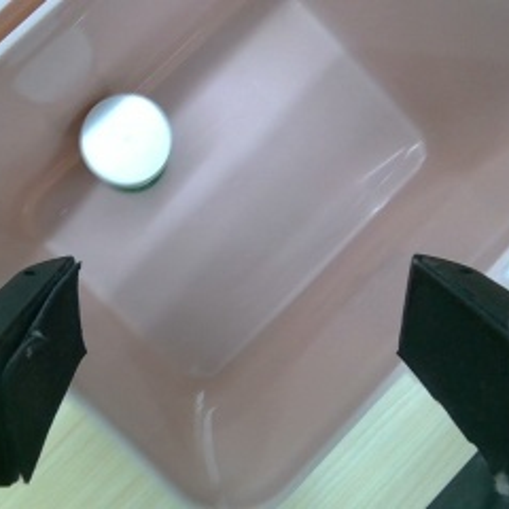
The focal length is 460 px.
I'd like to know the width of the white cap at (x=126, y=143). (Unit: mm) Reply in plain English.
Maybe 40 millimeters.

